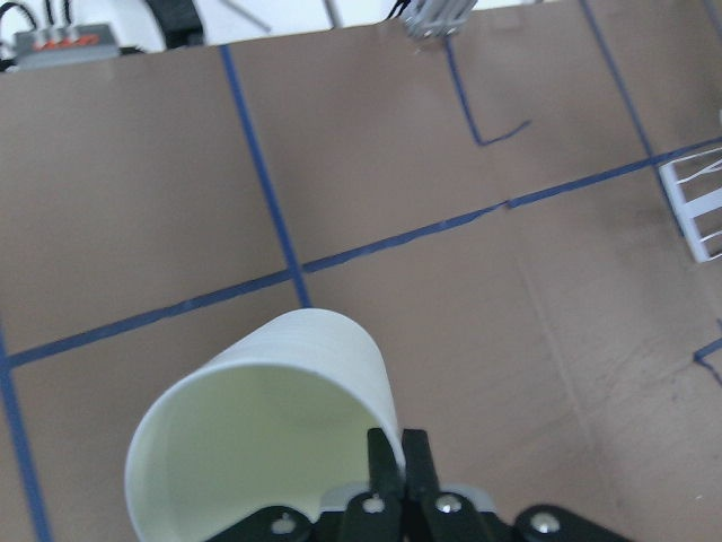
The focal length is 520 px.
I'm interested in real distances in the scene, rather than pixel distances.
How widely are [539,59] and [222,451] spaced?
0.632 metres

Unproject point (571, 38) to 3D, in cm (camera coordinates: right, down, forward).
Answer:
(27.0, -30.4, 67.9)

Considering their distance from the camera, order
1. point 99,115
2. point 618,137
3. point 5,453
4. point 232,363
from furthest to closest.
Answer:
1. point 618,137
2. point 99,115
3. point 5,453
4. point 232,363

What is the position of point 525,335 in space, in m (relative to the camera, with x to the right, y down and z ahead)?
(0.170, 0.066, 0.550)

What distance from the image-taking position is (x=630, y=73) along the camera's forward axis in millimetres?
700

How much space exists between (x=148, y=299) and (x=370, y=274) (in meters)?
0.203

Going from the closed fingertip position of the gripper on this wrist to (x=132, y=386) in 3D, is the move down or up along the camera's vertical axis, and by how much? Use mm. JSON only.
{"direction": "down", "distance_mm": 34}

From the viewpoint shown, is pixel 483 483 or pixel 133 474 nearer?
pixel 133 474

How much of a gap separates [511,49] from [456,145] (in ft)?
0.541

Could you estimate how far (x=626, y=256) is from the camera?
62.1cm

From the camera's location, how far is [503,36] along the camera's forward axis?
0.643 meters

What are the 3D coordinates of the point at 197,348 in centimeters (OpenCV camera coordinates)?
(-14.1, 6.4, 44.6)

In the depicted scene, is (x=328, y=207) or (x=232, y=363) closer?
(x=232, y=363)

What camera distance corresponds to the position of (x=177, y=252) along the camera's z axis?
1.512ft

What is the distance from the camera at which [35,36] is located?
0.495 metres

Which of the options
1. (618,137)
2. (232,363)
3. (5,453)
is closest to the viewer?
(232,363)

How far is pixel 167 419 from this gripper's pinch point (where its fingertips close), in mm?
78

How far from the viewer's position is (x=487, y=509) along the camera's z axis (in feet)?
0.393

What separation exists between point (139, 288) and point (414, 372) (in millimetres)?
259

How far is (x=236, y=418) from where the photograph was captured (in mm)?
200

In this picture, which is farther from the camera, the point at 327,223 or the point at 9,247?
the point at 327,223

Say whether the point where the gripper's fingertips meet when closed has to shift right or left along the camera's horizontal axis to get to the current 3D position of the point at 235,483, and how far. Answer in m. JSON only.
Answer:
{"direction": "left", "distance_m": 0.058}

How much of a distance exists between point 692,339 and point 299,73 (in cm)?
54.6

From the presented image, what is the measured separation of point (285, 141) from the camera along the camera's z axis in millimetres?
519

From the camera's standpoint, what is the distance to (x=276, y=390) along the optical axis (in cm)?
21.3

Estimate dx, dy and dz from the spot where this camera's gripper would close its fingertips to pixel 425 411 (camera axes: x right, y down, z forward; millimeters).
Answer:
(46, 73, 335)

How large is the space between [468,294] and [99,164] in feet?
1.211
